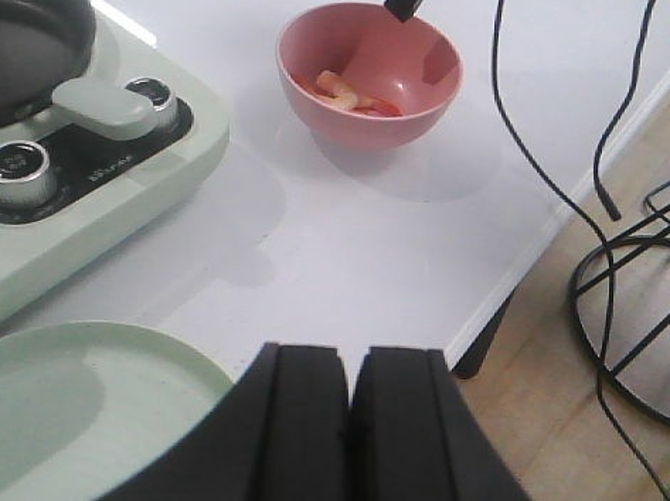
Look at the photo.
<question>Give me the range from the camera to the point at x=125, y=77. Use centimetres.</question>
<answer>44.8 cm</answer>
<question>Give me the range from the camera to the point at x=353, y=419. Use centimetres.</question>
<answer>10.4 cm</answer>
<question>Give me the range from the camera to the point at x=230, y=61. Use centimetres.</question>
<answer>56.7 cm</answer>
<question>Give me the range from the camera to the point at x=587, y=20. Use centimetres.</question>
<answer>67.3 cm</answer>
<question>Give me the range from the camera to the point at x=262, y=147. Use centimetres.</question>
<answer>51.0 cm</answer>
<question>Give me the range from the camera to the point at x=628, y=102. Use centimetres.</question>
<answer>58.4 cm</answer>
